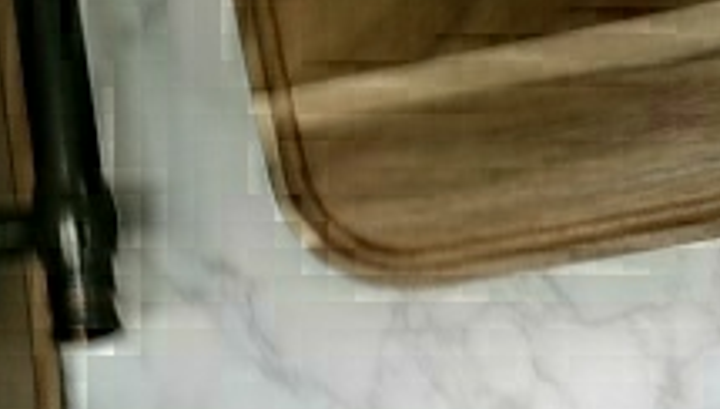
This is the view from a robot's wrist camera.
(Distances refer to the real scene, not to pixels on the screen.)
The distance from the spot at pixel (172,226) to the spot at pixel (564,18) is 18.2 centimeters.
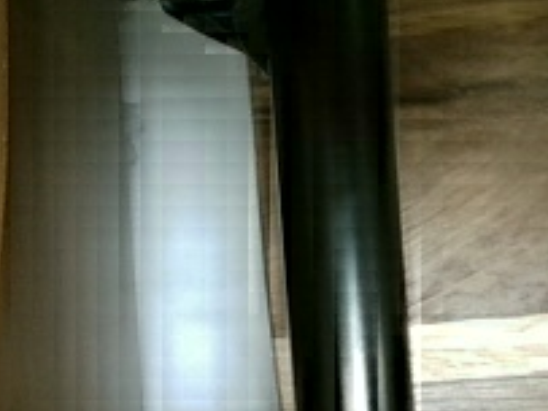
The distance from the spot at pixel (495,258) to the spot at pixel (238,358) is 7.0 centimeters.
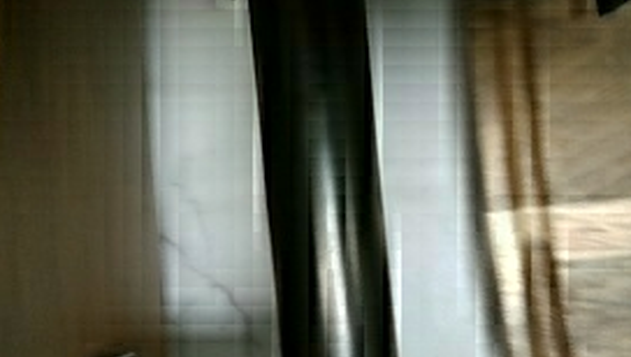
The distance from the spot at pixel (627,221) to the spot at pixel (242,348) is 11.1 centimeters.
